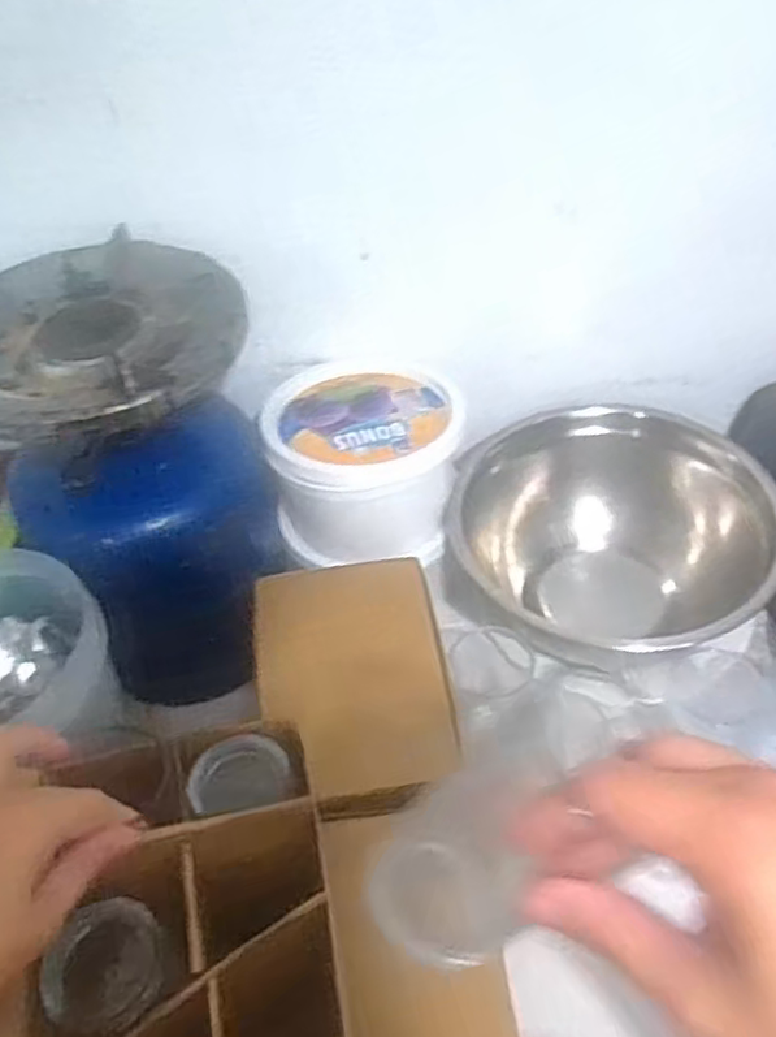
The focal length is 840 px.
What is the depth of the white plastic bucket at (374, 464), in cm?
75.8
